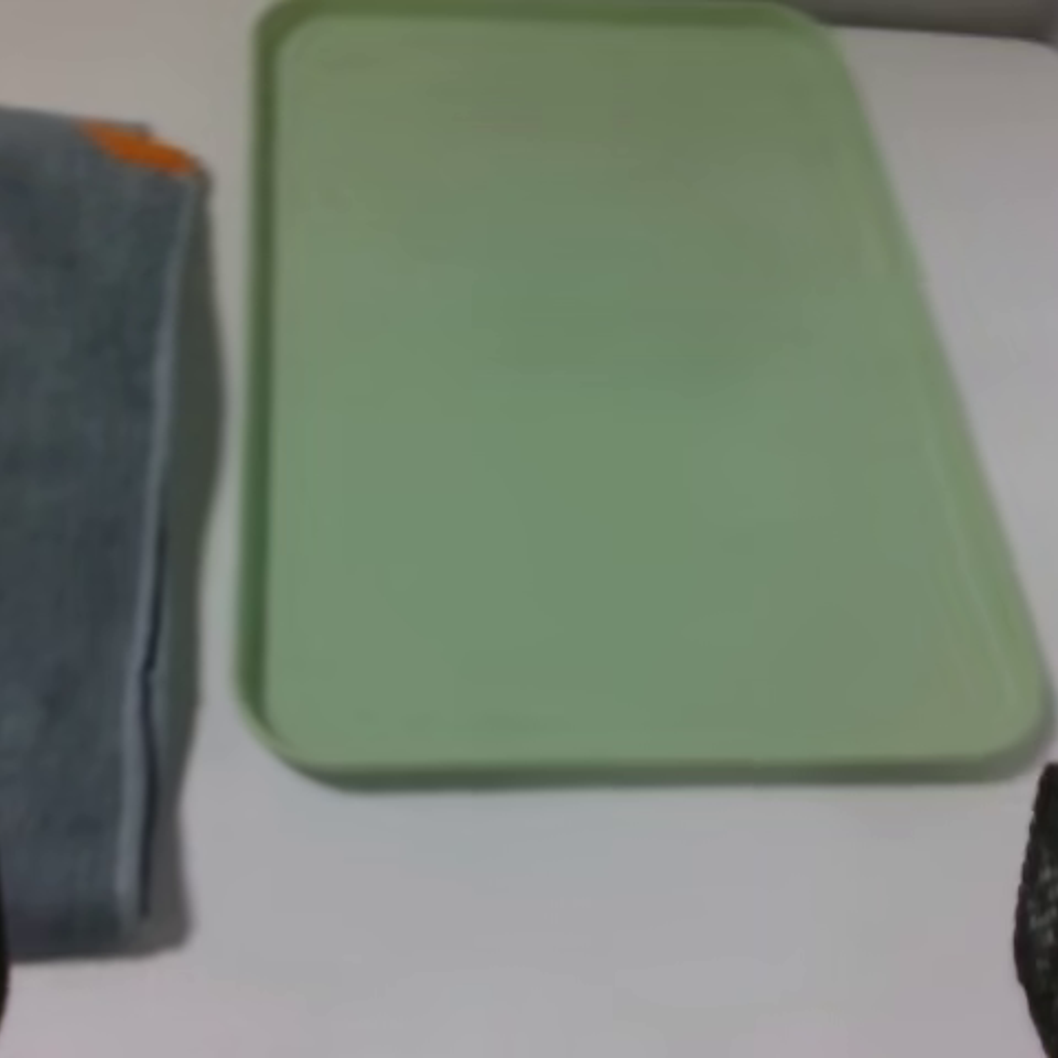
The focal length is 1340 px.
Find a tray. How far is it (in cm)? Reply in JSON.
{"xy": [605, 759], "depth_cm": 42.8}
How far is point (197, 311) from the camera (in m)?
0.511
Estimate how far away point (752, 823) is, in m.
0.424
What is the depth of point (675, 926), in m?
0.405
